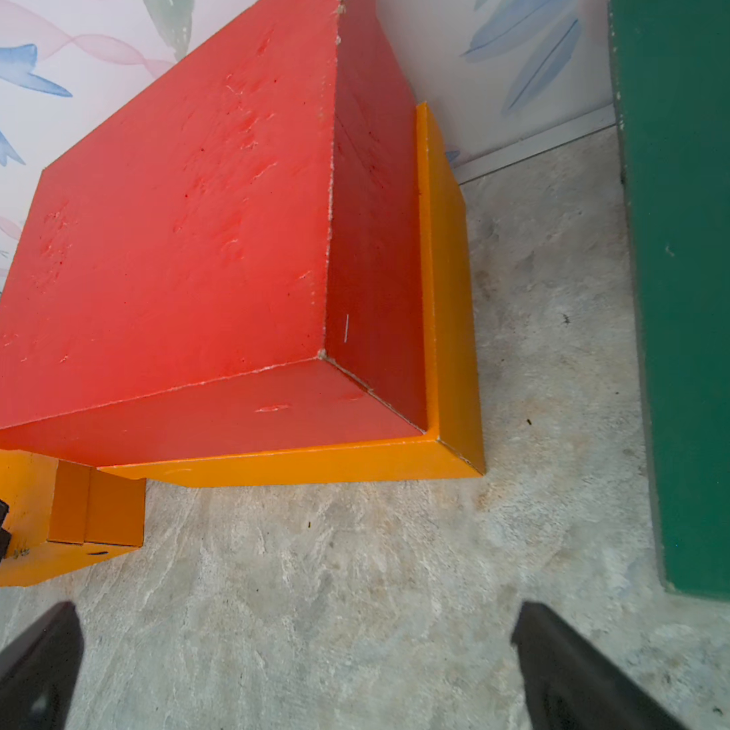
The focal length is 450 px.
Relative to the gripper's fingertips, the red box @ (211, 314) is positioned 4.9 cm to the left, 1.5 cm up and 14.1 cm forward.
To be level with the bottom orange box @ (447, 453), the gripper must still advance 16.5 cm.
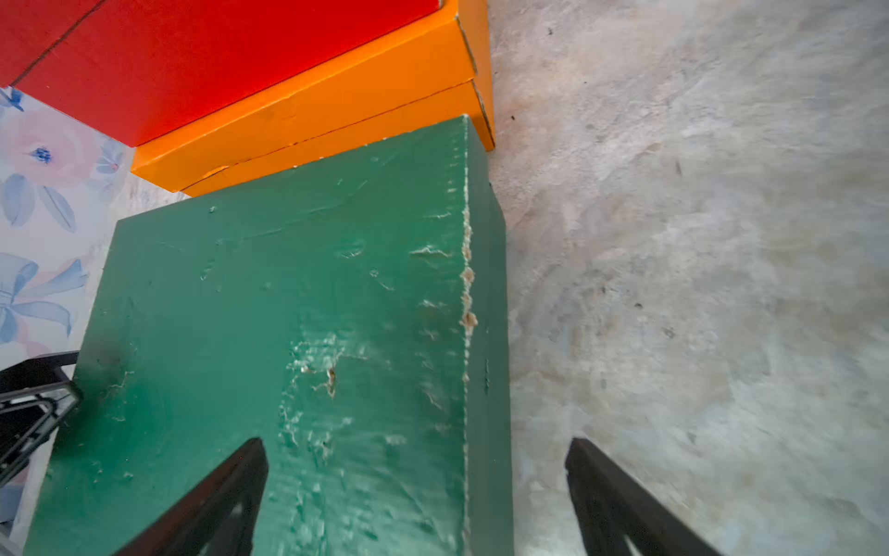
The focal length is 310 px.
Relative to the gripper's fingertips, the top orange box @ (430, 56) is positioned 0.2 cm to the right, 11.6 cm up and 16.4 cm forward.
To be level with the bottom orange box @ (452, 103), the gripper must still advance 19.0 cm.
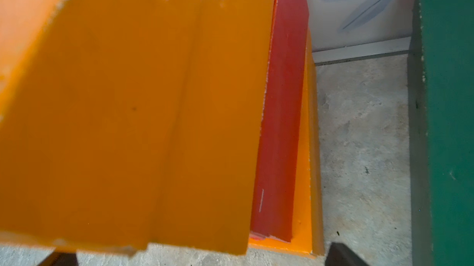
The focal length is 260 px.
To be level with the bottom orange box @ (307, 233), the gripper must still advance 9.4 cm.
